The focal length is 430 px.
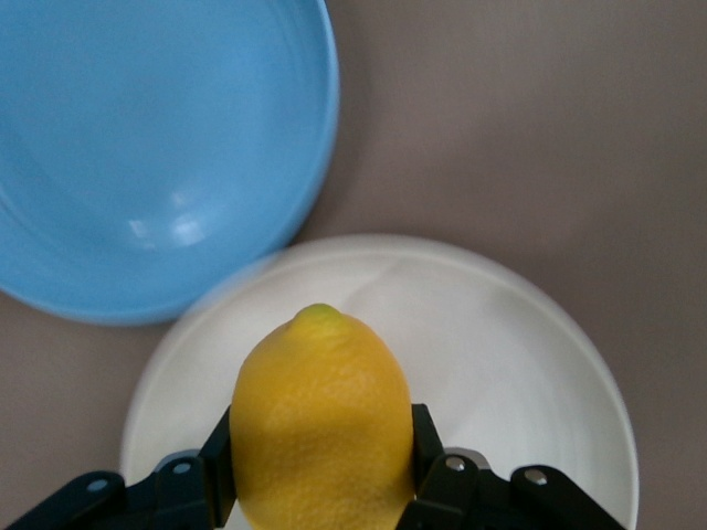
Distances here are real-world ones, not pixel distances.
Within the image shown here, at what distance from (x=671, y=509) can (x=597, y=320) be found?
0.107m

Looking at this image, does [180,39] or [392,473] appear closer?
[392,473]

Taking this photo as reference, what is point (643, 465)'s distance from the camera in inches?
8.49

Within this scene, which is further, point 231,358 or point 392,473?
point 231,358

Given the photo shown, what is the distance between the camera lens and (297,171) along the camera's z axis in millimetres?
189

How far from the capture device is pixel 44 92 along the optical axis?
0.195 metres

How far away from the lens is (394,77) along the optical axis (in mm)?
202

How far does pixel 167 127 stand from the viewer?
196 mm

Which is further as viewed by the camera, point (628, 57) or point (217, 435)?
point (628, 57)

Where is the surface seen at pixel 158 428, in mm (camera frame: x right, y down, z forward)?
(-93, 77, 200)

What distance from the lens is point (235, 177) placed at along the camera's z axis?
0.649 ft

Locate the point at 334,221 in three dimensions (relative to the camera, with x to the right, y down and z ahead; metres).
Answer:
(-0.011, -0.022, 0.210)

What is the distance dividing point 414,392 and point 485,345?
40mm

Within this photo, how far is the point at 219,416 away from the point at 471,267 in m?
0.140

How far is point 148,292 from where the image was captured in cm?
19.3

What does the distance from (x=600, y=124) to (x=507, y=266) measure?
79mm

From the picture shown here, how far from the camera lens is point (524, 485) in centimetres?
10.3

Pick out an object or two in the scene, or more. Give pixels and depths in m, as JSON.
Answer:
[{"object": "lemon", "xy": [322, 424], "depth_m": 0.116}]
